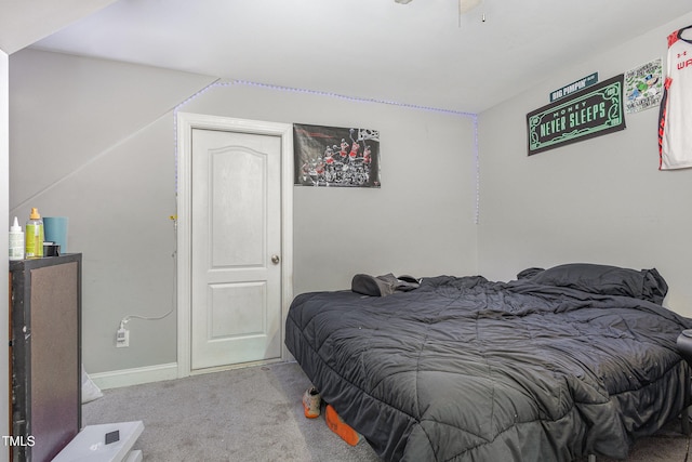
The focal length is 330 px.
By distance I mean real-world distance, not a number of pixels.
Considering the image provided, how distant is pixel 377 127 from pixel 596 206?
6.38 ft

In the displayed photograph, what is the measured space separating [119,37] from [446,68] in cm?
234

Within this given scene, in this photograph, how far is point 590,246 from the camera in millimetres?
2521

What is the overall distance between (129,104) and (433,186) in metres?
2.78

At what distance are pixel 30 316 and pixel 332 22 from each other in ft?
6.90

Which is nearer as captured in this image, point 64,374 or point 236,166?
point 64,374

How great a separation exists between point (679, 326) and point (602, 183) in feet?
3.74

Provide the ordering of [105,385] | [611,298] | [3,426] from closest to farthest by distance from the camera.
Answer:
[3,426] < [611,298] < [105,385]

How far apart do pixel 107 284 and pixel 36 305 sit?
1.33 meters

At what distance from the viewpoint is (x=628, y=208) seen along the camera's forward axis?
2.29m

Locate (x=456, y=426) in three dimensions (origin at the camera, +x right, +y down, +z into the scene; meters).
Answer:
(0.32, 0.57, 0.97)

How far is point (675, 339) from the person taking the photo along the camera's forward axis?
1.58 metres

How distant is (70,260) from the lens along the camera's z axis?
1571mm

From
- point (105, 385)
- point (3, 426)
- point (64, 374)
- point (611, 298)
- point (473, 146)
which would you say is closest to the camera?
point (3, 426)

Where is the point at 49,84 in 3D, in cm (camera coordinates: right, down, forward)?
(-205, -101, 229)

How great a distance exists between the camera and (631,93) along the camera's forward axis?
227cm

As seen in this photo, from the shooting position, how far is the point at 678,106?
202cm

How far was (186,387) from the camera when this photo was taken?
2.43m

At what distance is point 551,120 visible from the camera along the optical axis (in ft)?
9.16

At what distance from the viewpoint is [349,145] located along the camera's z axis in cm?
316

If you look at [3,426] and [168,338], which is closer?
[3,426]

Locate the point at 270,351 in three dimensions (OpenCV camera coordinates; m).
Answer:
(-0.66, 1.06, 2.92)

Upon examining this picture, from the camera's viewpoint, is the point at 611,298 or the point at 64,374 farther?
the point at 611,298
